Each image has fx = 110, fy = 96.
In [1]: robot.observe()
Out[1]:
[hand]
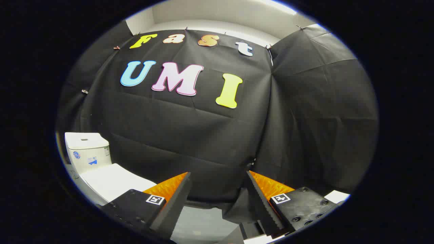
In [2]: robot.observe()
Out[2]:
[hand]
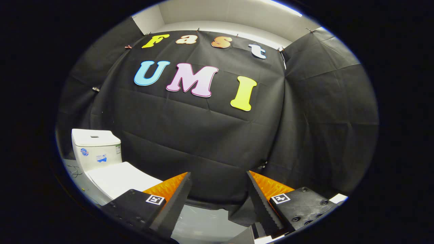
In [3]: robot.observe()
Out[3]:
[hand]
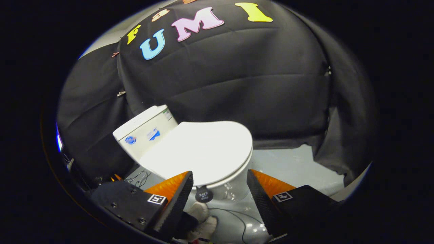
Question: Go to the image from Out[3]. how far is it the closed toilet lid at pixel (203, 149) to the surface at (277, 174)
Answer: 44.0 cm

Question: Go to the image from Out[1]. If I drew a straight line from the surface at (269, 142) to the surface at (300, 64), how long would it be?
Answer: 79.1 cm

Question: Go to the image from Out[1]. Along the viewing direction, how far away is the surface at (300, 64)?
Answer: 56.8 cm

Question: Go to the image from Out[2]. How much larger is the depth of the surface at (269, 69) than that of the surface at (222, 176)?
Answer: 13.7 cm

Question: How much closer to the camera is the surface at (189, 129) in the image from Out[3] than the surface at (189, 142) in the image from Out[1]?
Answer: 23.9 cm

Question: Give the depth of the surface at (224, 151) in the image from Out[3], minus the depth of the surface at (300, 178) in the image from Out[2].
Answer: -19.2 cm

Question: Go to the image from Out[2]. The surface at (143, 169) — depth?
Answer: 66.9 cm

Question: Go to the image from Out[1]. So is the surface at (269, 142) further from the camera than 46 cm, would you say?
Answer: yes

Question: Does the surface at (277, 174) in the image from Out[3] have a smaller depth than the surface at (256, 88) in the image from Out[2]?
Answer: yes

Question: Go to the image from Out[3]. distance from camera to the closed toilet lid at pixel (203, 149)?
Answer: 33.2 cm

